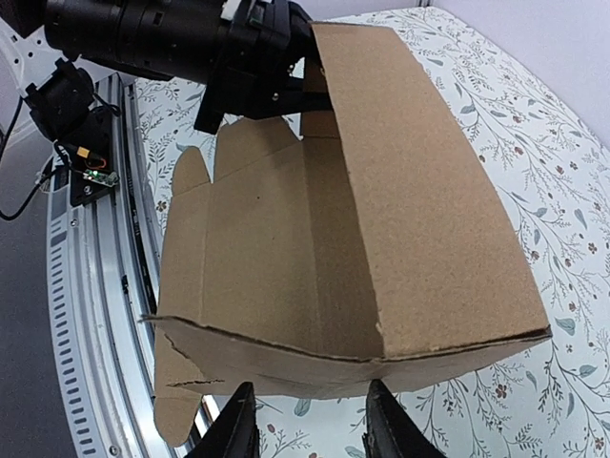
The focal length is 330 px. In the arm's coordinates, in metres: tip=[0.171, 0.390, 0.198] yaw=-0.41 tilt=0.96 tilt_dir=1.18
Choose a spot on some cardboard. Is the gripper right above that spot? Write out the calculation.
Cardboard: pixel (384, 218)
Going straight down, the gripper lands at: (315, 397)
Error right in the image ≈ 0.021 m
Error up in the image ≈ 0.041 m
Image right, in the arm's axes = (cos(yaw), sin(yaw)) = (cos(-0.41), sin(-0.41)) = (0.917, -0.399)
Image up, in the arm's axes = (-sin(yaw), cos(yaw)) = (0.399, 0.917)
Move = error right · image right + error up · image up = 0.021 · (0.917, -0.399) + 0.041 · (0.399, 0.917) = (0.036, 0.029) m
Goal = tip + move = (0.171, 0.390) + (0.036, 0.029) = (0.207, 0.419) m
Length of the move = √(0.036² + 0.029²) = 0.046 m
Lined up (within 0.02 m)? 0.046 ≥ 0.02, so no
